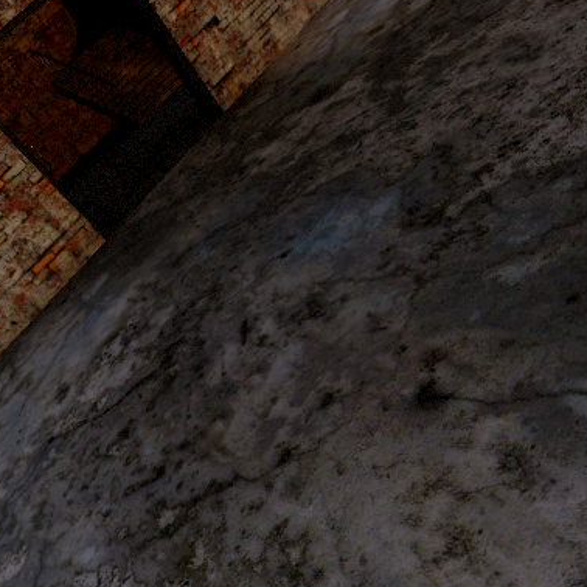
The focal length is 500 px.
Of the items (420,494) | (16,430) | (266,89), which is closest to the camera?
(420,494)

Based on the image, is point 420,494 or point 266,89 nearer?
point 420,494

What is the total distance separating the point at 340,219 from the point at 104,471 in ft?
6.32

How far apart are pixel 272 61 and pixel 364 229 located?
5.40 meters

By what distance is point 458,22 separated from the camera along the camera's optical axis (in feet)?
13.7

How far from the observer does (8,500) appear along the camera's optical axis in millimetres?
2766

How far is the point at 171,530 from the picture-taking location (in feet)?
6.21

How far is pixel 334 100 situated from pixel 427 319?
3.09 m

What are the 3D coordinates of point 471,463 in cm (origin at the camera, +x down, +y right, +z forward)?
(51, 51, 149)

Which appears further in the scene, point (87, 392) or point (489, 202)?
point (87, 392)

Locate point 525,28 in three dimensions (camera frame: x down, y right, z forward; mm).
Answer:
(-1551, 1349, 3430)

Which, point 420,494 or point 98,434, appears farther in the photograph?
point 98,434

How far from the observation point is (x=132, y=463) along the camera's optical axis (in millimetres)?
2363

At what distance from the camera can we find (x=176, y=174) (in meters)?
6.09

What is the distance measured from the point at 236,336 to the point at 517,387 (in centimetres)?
148

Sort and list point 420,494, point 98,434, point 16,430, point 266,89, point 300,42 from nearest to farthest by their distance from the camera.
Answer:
point 420,494 → point 98,434 → point 16,430 → point 266,89 → point 300,42

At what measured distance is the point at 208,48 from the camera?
671 cm

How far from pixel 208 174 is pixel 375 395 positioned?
3.92m

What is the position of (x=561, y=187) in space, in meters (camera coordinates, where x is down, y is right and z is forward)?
(-0.40, 1.03, 2.19)

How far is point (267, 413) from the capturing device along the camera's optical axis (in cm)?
211

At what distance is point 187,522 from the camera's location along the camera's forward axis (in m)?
1.88

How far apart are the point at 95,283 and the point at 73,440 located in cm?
239

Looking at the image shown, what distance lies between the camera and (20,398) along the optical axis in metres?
3.86
